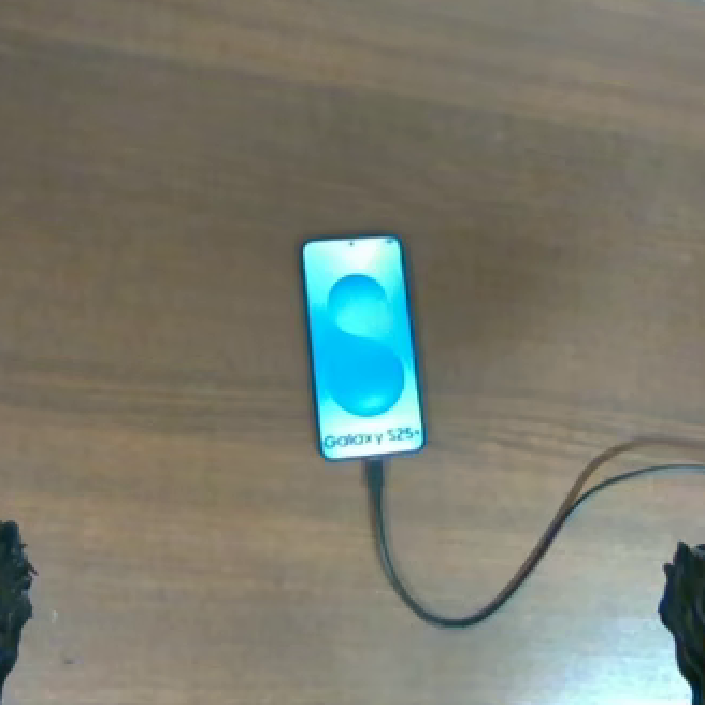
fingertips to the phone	40.0 centimeters
